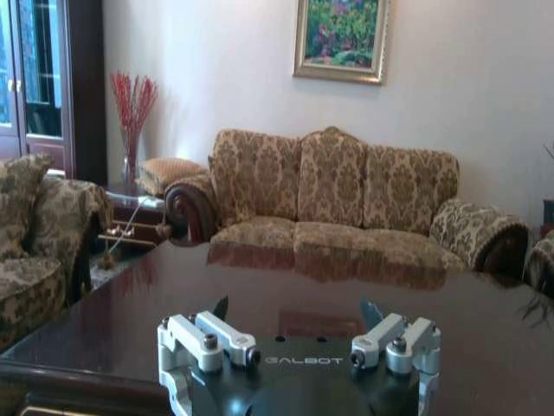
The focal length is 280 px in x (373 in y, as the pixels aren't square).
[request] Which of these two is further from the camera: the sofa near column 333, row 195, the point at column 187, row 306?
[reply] the sofa near column 333, row 195
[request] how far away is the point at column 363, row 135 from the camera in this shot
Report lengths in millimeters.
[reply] It's roughly 2601 mm from the lens.
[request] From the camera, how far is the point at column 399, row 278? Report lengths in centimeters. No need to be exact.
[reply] Approximately 124 cm.
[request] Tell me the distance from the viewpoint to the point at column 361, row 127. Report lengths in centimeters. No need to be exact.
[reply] 260 cm, roughly.
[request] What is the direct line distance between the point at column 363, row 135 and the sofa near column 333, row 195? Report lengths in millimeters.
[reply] Straight line: 597 mm.
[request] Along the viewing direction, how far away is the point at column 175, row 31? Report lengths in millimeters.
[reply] Around 2611 mm.
